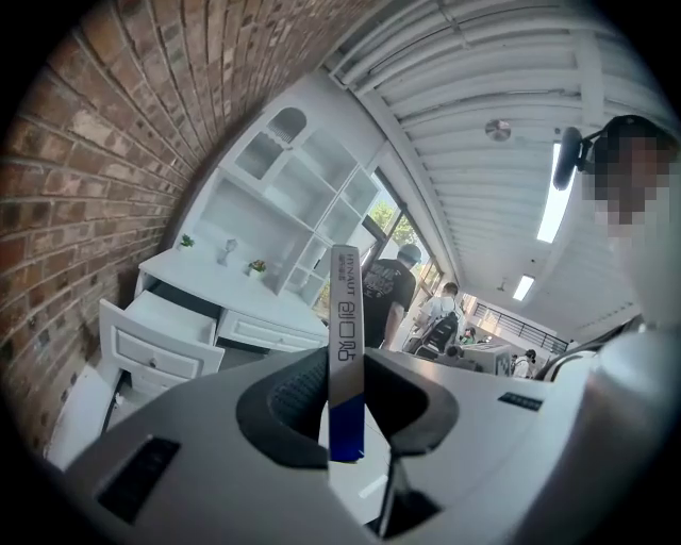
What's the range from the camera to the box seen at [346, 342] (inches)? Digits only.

3.8

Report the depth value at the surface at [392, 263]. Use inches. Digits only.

44.4

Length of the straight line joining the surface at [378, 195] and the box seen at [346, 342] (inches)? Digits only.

54.9

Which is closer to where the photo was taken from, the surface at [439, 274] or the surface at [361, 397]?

surface at [361, 397]

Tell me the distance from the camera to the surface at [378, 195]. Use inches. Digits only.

49.9

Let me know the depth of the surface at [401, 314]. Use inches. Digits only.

41.1

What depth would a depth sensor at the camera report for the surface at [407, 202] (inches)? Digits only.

91.4

